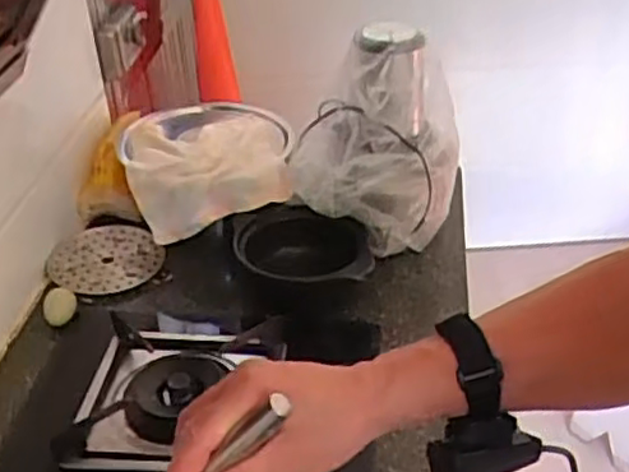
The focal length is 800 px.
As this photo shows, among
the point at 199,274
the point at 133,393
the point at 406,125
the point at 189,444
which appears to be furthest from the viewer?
the point at 199,274

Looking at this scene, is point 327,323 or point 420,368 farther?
point 327,323

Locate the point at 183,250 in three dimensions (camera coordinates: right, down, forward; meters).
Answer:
(-0.198, 0.022, 1.220)

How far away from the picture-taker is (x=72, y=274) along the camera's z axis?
119.5 cm

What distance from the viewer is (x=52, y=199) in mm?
1480

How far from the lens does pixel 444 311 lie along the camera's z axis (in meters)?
1.14

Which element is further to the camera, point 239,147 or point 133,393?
point 239,147

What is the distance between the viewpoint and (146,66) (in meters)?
1.73

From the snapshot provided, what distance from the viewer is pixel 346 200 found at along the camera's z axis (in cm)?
112.9

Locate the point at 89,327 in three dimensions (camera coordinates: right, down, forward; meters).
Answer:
(-0.297, 0.121, 1.076)

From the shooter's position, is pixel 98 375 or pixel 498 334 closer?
pixel 498 334

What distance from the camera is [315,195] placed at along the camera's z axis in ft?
3.77

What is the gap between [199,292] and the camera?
1.32 meters

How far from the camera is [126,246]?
1.28 meters

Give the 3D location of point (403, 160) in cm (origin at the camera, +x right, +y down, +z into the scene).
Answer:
(12.7, -10.8, 113.0)

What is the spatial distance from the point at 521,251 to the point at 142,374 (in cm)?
192.3

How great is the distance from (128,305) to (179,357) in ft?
0.55

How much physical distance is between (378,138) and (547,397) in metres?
0.70

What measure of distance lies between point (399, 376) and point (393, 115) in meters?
0.69

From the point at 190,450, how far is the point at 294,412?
0.207 ft

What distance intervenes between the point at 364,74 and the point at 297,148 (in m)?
0.15

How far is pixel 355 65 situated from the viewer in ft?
3.61

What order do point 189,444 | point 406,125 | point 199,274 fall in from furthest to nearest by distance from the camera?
point 199,274, point 406,125, point 189,444
